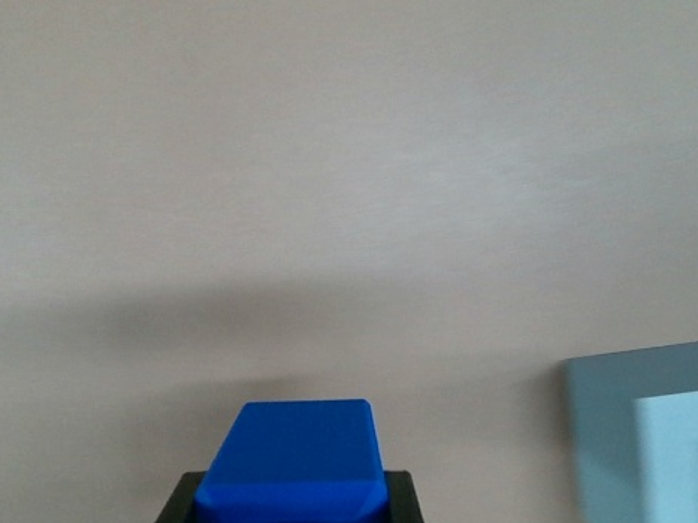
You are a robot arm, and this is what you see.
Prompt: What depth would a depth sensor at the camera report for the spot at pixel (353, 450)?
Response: Approximately 155 millimetres.

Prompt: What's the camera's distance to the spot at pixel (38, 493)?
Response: 304 millimetres from the camera.

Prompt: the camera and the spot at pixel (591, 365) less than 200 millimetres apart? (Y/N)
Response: N.

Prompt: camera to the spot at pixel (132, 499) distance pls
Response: The camera is 305 millimetres from the spot at pixel (132, 499).

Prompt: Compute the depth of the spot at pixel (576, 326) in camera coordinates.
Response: That's 307 millimetres.

